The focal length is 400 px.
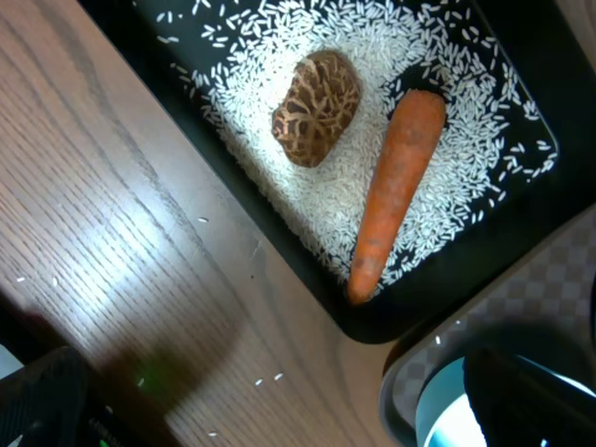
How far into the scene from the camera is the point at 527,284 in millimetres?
282

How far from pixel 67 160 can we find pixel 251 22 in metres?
0.141

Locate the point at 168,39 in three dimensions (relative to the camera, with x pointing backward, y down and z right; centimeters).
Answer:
(-23.2, -10.8, -7.6)

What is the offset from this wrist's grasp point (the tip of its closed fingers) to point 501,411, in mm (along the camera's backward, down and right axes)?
(10, 5, 48)

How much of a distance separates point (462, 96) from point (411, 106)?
0.047 metres

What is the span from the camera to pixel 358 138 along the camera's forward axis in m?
0.251

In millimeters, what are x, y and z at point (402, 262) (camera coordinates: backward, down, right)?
(-272, 26, 69)

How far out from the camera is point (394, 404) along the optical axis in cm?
29.8

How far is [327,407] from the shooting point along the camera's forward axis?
296mm

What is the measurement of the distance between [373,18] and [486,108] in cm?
8.9

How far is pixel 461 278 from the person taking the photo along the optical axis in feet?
0.857

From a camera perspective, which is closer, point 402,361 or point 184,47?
point 184,47

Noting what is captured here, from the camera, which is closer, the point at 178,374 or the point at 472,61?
the point at 472,61

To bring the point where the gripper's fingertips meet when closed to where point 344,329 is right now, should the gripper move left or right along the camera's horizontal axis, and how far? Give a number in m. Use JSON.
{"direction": "right", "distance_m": 0.035}

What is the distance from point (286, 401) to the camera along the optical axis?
11.53 inches

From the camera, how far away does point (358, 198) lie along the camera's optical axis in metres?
0.259

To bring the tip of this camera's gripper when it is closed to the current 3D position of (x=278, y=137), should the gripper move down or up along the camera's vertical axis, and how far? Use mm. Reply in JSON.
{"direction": "up", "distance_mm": 84}

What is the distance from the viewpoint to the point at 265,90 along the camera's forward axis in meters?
0.242

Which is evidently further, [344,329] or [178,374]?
[178,374]

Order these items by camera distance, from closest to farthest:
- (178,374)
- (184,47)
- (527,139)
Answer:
(184,47)
(527,139)
(178,374)

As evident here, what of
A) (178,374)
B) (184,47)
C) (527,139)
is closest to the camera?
(184,47)

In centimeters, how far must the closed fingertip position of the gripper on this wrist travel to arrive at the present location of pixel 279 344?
19.4

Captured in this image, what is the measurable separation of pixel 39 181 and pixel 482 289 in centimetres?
29.9

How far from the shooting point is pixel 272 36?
0.772 feet

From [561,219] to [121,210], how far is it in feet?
0.890

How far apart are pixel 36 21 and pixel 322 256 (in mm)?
222

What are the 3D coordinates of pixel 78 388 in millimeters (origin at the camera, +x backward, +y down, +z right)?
(-90, 38, -51)
